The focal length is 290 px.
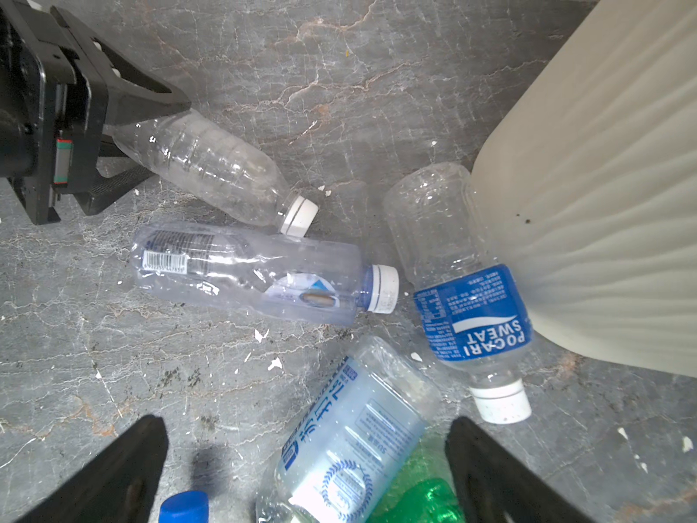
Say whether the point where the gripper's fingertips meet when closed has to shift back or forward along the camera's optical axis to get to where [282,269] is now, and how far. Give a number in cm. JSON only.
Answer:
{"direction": "forward", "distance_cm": 10.5}

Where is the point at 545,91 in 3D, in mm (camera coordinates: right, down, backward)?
(115, -95, -195)

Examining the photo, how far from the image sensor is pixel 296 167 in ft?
0.847

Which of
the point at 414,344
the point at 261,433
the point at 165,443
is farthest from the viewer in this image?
the point at 414,344

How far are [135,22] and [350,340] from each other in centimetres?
35.4

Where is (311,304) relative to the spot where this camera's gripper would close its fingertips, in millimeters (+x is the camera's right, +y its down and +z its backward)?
(-13, -22, -112)

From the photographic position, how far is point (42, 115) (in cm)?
11.8

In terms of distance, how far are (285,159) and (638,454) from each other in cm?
34.8

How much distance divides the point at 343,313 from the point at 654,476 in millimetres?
256

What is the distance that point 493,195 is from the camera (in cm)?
23.3

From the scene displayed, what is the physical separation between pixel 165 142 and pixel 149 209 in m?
0.076

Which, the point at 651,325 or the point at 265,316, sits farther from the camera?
the point at 265,316

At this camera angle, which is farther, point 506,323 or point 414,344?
point 414,344

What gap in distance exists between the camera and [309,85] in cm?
27.6

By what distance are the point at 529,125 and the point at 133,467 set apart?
24.7cm

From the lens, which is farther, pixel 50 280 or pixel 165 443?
pixel 50 280

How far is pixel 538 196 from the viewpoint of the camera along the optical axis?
18.9cm

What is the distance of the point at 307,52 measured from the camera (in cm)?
28.2

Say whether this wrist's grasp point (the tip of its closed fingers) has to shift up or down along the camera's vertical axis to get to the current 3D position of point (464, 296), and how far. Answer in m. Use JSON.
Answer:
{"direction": "up", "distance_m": 0.031}

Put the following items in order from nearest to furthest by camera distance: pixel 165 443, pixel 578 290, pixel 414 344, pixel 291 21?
pixel 165 443 → pixel 578 290 → pixel 414 344 → pixel 291 21

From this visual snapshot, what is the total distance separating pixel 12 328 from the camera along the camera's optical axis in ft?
0.652

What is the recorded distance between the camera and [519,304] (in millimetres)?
197

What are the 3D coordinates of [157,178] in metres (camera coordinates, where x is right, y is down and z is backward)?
(-0.171, -0.070, -0.239)

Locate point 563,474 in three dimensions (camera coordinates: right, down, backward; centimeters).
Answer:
(15.5, 14.7, -24.2)

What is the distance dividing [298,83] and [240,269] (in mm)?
185

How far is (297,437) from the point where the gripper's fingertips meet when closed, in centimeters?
10.3

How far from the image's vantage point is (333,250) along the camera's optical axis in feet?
0.689
